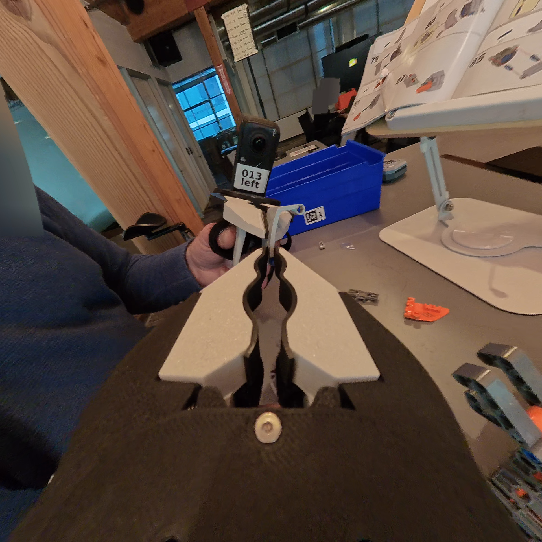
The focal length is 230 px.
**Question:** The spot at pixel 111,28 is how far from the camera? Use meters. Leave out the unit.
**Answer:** 3.242

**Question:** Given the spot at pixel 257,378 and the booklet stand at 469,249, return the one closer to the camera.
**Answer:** spot at pixel 257,378

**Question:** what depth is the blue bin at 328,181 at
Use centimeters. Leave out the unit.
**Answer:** 41.0

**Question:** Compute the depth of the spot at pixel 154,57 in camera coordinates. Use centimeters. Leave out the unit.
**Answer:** 430.2

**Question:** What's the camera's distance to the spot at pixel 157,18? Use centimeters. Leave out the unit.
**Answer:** 353.4

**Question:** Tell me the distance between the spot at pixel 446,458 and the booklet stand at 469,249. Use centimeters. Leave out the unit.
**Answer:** 33.8

